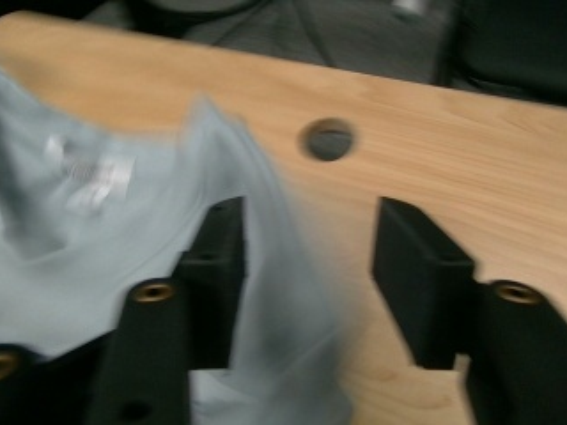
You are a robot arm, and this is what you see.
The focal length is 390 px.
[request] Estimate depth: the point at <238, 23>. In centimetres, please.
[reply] 136.7cm, roughly.
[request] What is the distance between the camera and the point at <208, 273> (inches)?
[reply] About 2.9in.
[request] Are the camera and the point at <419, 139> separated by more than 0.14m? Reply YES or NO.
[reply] YES
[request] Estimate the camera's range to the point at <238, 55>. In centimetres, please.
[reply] 42.0cm or so.
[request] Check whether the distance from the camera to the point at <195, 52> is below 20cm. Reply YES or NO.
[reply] NO
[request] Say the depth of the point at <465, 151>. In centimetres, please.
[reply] About 31.6cm from the camera.
